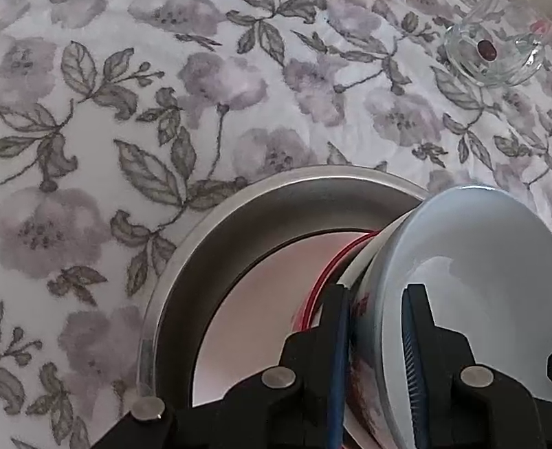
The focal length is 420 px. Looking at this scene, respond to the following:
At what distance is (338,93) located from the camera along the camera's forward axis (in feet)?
1.075

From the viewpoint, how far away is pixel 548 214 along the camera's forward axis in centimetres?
36.3

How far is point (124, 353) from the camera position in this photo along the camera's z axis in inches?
8.96

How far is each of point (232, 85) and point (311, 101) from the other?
0.064 meters

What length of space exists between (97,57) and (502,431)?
0.316m

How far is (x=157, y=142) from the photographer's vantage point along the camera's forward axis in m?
0.272

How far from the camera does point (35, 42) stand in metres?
0.260

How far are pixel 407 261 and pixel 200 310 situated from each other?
9.5 cm

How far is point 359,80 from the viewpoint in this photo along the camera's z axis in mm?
338

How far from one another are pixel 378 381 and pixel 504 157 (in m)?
0.349

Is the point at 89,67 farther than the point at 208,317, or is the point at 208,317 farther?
the point at 89,67

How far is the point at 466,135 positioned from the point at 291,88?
0.571 feet

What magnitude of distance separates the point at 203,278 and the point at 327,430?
0.129 meters

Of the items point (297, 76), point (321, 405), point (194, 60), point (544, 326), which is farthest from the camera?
point (297, 76)

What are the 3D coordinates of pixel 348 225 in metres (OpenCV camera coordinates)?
(0.040, 0.001, 0.229)

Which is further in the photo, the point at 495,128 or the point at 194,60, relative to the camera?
the point at 495,128

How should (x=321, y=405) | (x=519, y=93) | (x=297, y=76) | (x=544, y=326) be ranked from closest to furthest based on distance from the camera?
(x=321, y=405) < (x=544, y=326) < (x=297, y=76) < (x=519, y=93)

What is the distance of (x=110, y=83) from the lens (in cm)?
27.2

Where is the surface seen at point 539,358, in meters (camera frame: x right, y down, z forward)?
(0.111, 0.062, 0.151)

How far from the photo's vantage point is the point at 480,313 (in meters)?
0.162

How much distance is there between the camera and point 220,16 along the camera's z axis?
0.313 m

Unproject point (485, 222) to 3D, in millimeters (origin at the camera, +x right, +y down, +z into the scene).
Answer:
(82, 0, 152)

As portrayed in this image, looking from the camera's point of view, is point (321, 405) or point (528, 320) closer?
point (321, 405)
